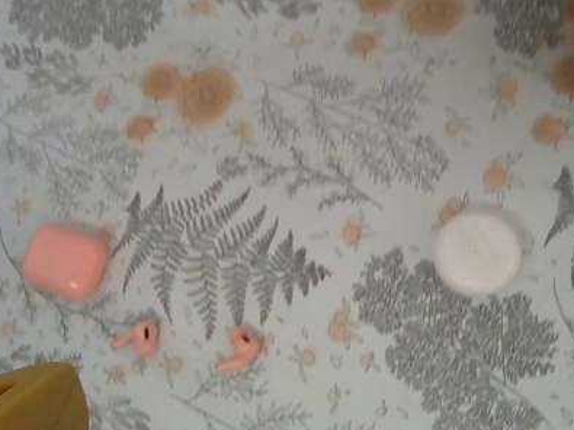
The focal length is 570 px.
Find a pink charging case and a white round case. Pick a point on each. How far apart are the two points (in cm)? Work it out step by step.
Pink charging case: pixel (66, 262), depth ≈ 38.6 cm
White round case: pixel (477, 249), depth ≈ 32.2 cm
Difference in the image plane ≈ 26.5 cm
Depth difference = 38.6 − 32.2 = 6.4 cm
Total distance = √(difference in the image plane² + depth difference²) = √(26.5² + 6.4²) = 27.3 cm
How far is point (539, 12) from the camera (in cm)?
37.5
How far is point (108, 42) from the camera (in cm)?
45.6
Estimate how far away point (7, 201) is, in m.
0.435
